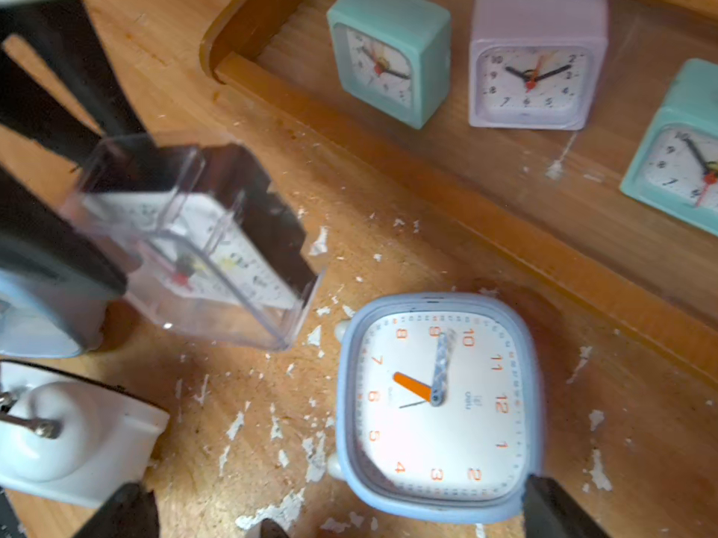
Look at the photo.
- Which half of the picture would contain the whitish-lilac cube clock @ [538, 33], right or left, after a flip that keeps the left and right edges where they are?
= right
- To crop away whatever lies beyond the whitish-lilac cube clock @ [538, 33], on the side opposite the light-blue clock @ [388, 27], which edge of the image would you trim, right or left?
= right
